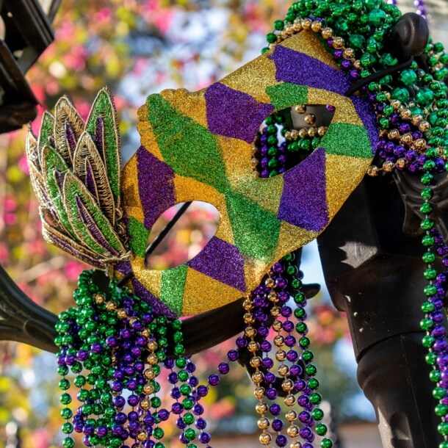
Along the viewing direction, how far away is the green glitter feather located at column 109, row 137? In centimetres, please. ~91.5 cm
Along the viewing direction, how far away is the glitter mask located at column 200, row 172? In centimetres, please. ~90.7 cm
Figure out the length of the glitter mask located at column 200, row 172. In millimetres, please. ~242 mm
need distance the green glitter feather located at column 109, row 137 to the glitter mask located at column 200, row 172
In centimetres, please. ~7.0 cm
